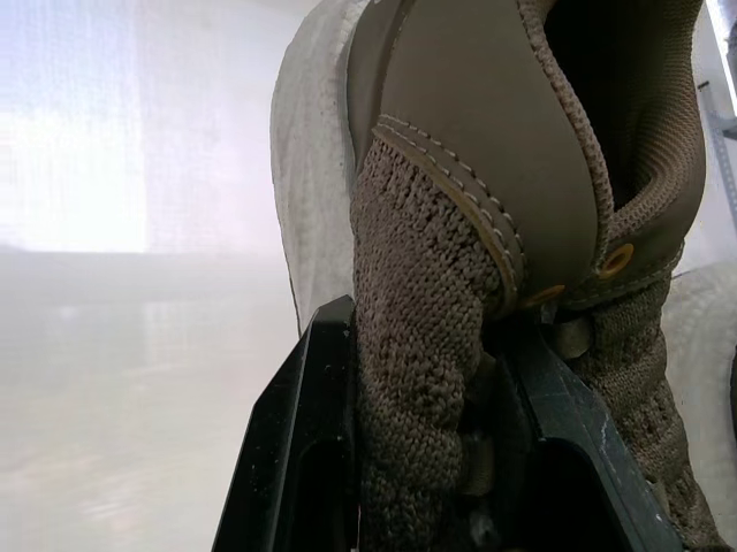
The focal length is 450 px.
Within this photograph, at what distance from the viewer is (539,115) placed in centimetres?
6.2

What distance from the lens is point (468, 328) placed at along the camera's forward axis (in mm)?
62

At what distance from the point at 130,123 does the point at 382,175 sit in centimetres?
42.0

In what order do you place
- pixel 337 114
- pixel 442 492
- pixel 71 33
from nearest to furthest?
pixel 442 492 < pixel 337 114 < pixel 71 33

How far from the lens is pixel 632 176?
0.09 meters

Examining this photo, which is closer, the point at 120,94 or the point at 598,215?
the point at 598,215

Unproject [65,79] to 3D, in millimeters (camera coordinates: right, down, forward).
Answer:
(-264, -168, 388)

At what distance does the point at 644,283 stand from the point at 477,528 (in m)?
0.05

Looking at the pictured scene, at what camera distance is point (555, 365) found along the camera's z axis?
7.0cm

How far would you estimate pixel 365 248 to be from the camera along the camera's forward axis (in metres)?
0.07

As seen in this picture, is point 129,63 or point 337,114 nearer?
point 337,114

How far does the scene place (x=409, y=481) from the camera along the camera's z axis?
0.201 feet

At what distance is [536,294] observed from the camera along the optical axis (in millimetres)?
69

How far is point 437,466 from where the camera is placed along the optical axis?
61mm

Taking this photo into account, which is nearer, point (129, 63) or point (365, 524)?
point (365, 524)

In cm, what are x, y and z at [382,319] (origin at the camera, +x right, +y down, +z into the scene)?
(0.2, 0.6, 6.4)

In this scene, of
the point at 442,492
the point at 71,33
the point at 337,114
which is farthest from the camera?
the point at 71,33

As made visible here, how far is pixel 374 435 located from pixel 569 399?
0.092ft

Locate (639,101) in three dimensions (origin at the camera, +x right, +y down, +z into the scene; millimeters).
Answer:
(52, -33, 87)

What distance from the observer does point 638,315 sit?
8.7 cm

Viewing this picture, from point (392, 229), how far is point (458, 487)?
0.04 m

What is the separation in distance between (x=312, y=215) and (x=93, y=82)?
0.40m
